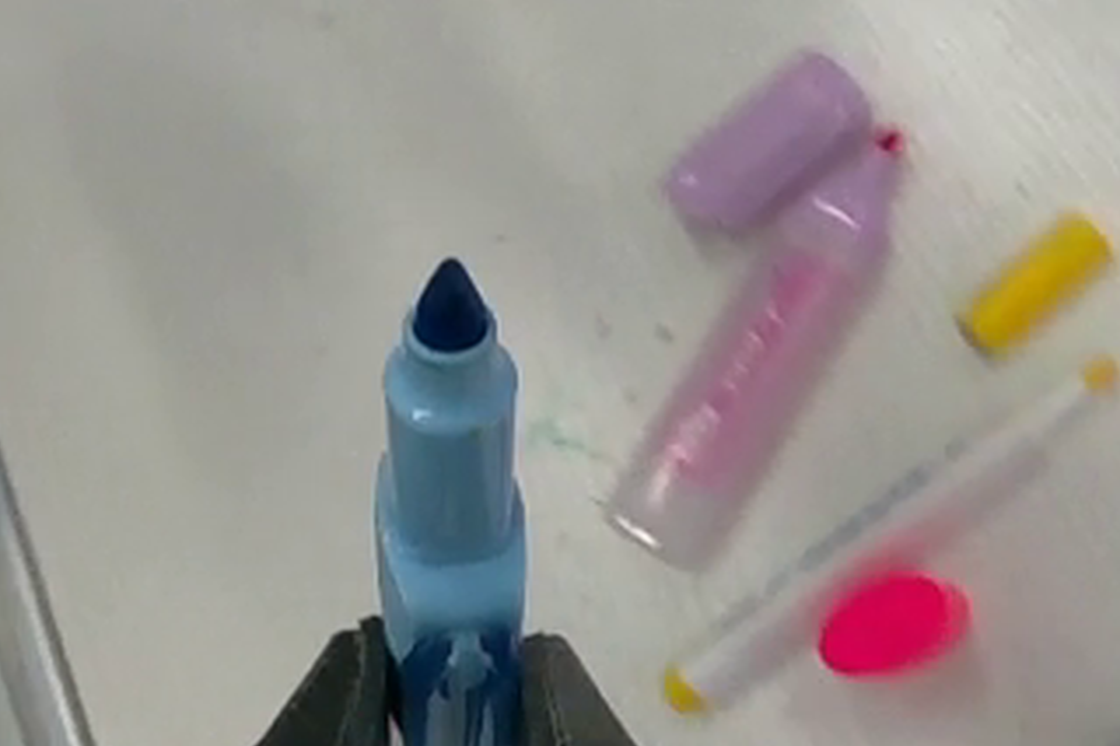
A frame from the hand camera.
<question>how long is the lilac cap @ column 803, row 120
Reply in plain English.</question>
<answer>At its longest, the lilac cap @ column 803, row 120 measures roughly 1.8 inches.</answer>
<question>How much jaw opening does the lilac cap @ column 803, row 120 require? Reply in plain English.</question>
<answer>From the image, the width of the lilac cap @ column 803, row 120 is estimated at 0.9 inches.</answer>
<question>Can you measure the yellow cap @ column 1051, row 271 to the lilac cap @ column 803, row 120? Reply in plain English.</question>
<answer>The straight-line distance between the yellow cap @ column 1051, row 271 and the lilac cap @ column 803, row 120 is 2.3 inches.</answer>
